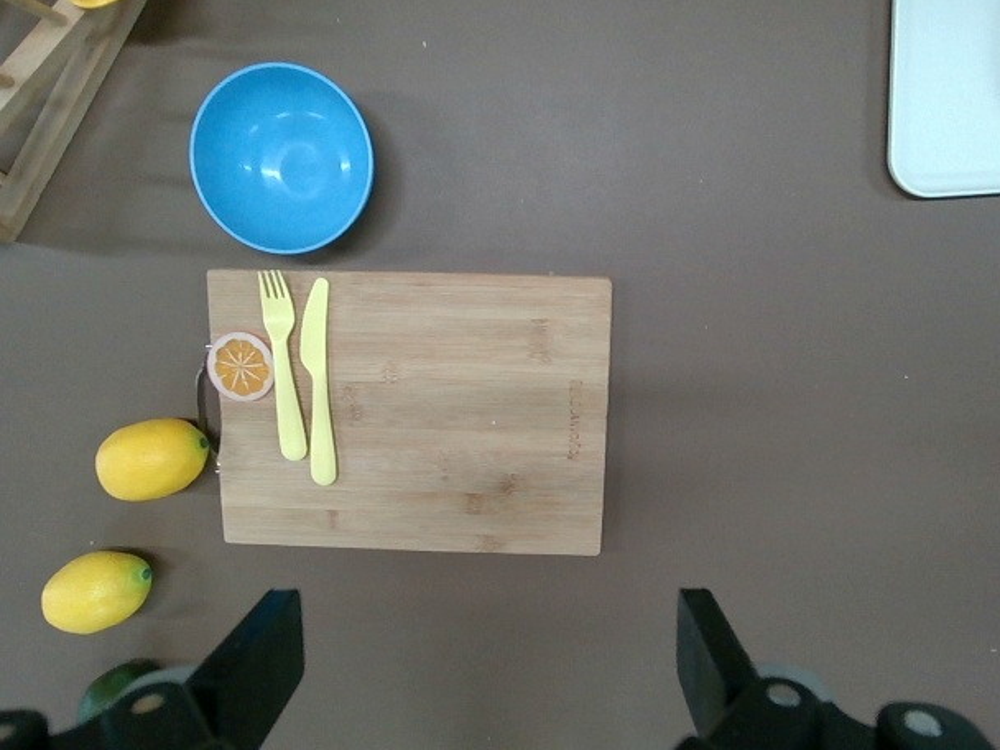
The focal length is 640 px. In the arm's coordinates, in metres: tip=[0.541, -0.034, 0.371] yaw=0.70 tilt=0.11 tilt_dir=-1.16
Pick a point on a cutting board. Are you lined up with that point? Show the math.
Cutting board: at (469, 379)
Where the gripper would land: (533, 351)
Error right in the picture ≈ -0.053 m
Error up in the picture ≈ -0.022 m
Picture right, in the arm's axes = (cos(yaw), sin(yaw)) = (cos(0.70), sin(0.70)) = (0.765, 0.644)
Picture up, in the arm's axes = (-sin(yaw), cos(yaw)) = (-0.644, 0.765)
Move = error right × picture right + error up × picture up = -0.053 × (0.765, 0.644) + (-0.022) × (-0.644, 0.765) = (-0.026, -0.051) m
Goal = tip + move = (0.541, -0.034) + (-0.026, -0.051) = (0.515, -0.085) m
Distance to move = √((-0.026)² + (-0.051)²) = 0.057 m
Lined up (within 0.02 m)? 0.057 ≥ 0.02, so no
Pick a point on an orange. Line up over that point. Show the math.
Orange: at (239, 356)
Where the gripper would land: (533, 351)
Error right in the picture ≈ -0.242 m
Error up in the picture ≈ 0.000 m
Picture right, in the arm's axes = (cos(yaw), sin(yaw)) = (cos(0.70), sin(0.70)) = (0.765, 0.644)
Picture up, in the arm's axes = (-sin(yaw), cos(yaw)) = (-0.644, 0.765)
Move = error right × picture right + error up × picture up = -0.242 × (0.765, 0.644) + 0.000 × (-0.644, 0.765) = (-0.185, -0.156) m
Goal = tip + move = (0.541, -0.034) + (-0.185, -0.156) = (0.356, -0.190) m
Distance to move = √((-0.185)² + (-0.156)²) = 0.242 m
Lined up to begin with (within 0.02 m)? 0.242 ≥ 0.02, so no
